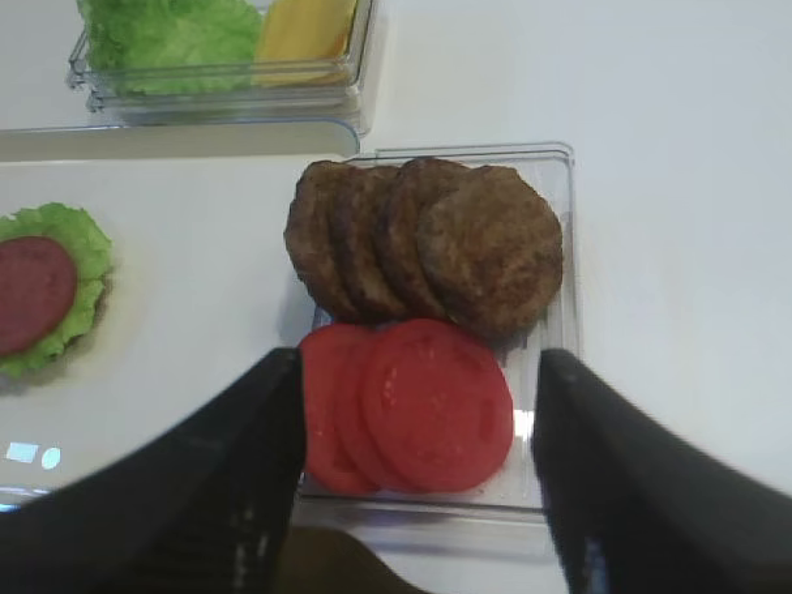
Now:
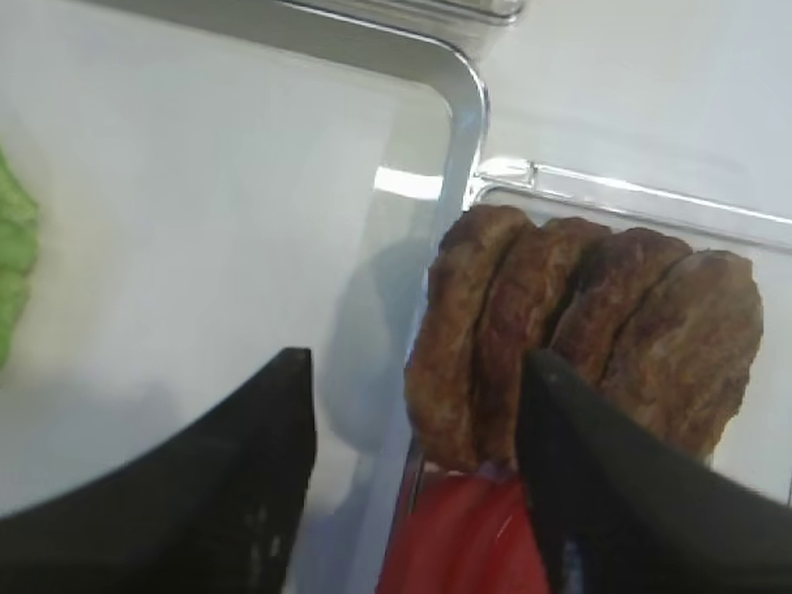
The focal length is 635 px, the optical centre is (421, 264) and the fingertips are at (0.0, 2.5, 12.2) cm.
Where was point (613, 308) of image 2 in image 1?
[411, 190]
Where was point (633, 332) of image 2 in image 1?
[428, 203]
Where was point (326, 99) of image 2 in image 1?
[274, 173]
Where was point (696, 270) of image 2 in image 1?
[468, 172]
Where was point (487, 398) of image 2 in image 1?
[338, 249]
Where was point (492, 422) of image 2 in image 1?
[343, 261]
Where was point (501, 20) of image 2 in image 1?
[349, 87]
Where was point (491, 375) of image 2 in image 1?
[340, 236]
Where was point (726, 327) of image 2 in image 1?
[514, 212]
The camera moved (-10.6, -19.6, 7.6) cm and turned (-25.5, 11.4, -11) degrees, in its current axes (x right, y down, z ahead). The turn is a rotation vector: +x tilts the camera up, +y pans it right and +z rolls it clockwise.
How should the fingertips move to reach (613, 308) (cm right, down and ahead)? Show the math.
Match in image 1: (411, 190)
Lens distortion: small
With the camera's turn undone = (411, 190) rotated by (25.5, -11.4, 11) degrees = (317, -155)
Shift in y = -155 - 308 = -463 px
Pixels from centre = -155 - 264 = -419 px
Depth = (focal length * move down - pixels from centre * move ahead) / shift = (635 * (-19.6) - (-419) * 7.6) / (-463) = (-12446 - (-3184.4)) / (-463) = -9261.6 / (-463) = 20.0 cm
Right of the camera = (x - centre x) * depth / focal length = (613 - 421) * 20.0 / 635 = 6.0 cm
Down from the camera = (y - centre y) * depth / focal length = (308 - 264) * 20.0 / 635 = 1.4 cm
From the fingertips = (right, down, depth) - fingertips = (6.0, 1.4, 20.0) - (0.0, 2.5, 12.2) = (6.0, -1.1, 7.8) cm
Between the fingers? no
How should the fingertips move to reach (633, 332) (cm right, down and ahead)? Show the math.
Match in image 1: (428, 203)
Lens distortion: small
With the camera's turn undone = (428, 203) rotated by (25.5, -11.4, 11) degrees = (334, -131)
Shift in y = -131 - 332 = -463 px
Pixels from centre = -131 - 264 = -395 px
Depth = (focal length * move down - pixels from centre * move ahead) / shift = (635 * (-19.6) - (-395) * 7.6) / (-463) = (-12446 - (-3002)) / (-463) = -9444 / (-463) = 20.4 cm
Right of the camera = (x - centre x) * depth / focal length = (633 - 421) * 20.4 / 635 = 6.8 cm
Down from the camera = (y - centre y) * depth / focal length = (332 - 264) * 20.4 / 635 = 2.2 cm
From the fingertips = (right, down, depth) - fingertips = (6.8, 2.2, 20.4) - (0.0, 2.5, 12.2) = (6.8, -0.3, 8.2) cm
Between the fingers? no
